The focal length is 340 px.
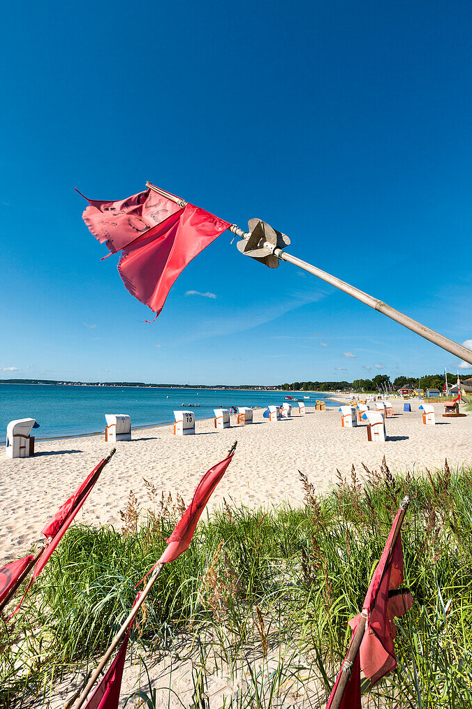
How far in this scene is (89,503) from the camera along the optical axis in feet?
22.4

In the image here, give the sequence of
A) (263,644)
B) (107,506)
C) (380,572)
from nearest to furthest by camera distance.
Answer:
(380,572) < (263,644) < (107,506)

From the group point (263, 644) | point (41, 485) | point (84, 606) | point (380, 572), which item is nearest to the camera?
point (380, 572)

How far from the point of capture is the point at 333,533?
12.6ft

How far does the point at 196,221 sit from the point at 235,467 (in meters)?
8.55

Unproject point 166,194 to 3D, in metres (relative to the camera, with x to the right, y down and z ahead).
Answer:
(-0.59, -1.36, 2.80)

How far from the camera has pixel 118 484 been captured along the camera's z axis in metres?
8.32

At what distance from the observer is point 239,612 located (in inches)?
108

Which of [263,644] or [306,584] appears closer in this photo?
[263,644]

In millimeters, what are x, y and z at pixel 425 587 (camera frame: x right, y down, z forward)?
(1402, 1715, 2575)

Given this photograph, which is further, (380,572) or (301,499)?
(301,499)

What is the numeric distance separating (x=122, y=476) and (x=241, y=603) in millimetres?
7043

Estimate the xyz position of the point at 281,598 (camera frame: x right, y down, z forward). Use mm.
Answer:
(383, 2080, 2970)

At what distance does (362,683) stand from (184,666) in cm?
121

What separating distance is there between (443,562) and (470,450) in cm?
1044

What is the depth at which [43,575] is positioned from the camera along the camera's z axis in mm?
3213

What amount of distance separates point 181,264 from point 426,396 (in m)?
65.0

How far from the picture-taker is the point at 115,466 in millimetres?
10367

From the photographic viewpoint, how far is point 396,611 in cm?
164

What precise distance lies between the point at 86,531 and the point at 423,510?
3.90 metres

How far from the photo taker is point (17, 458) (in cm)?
1182

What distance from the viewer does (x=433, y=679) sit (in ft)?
6.39

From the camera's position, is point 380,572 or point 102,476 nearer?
point 380,572
